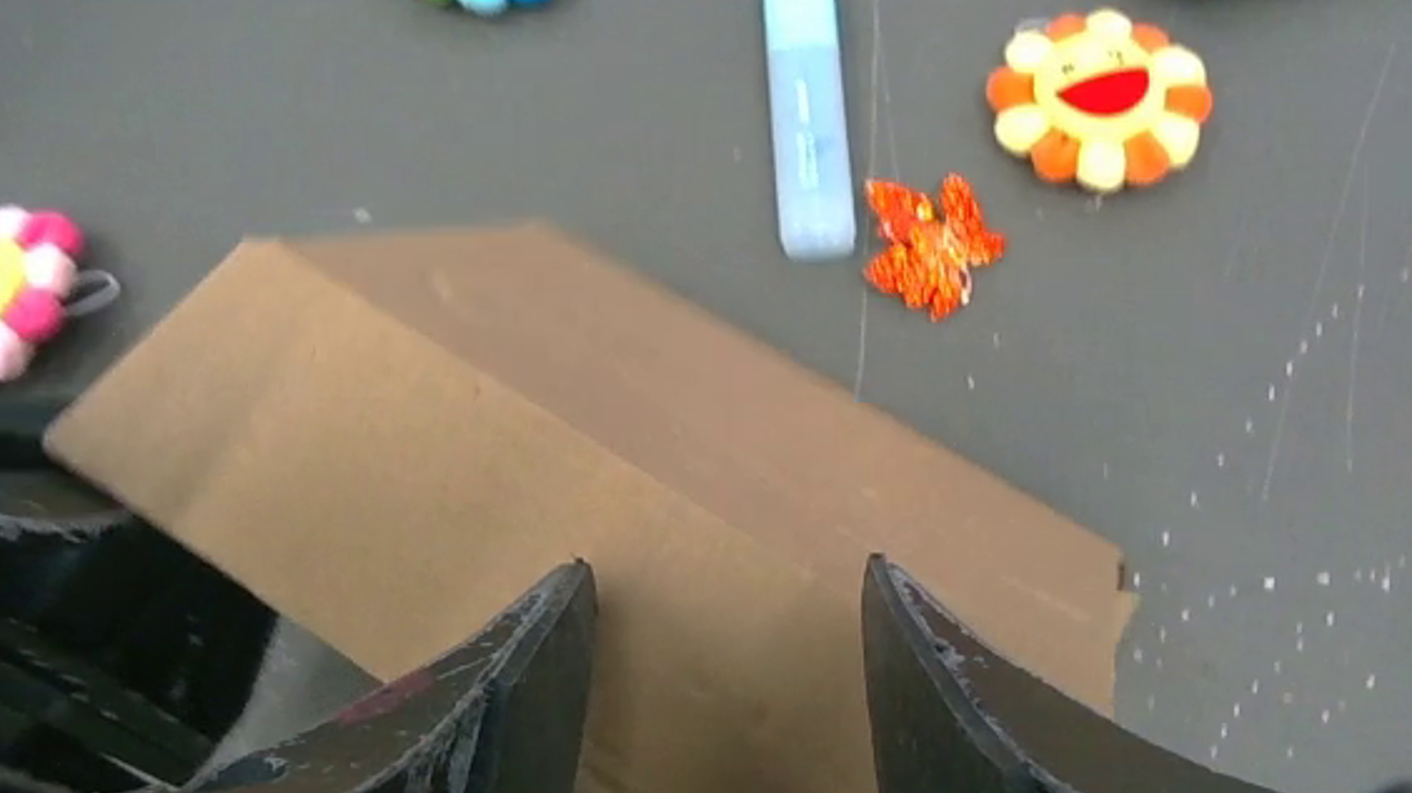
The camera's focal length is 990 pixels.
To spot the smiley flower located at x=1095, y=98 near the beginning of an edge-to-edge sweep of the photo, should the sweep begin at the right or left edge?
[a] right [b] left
a
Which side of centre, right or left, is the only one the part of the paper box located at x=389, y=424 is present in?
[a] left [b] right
a
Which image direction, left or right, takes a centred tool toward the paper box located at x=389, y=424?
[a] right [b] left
b
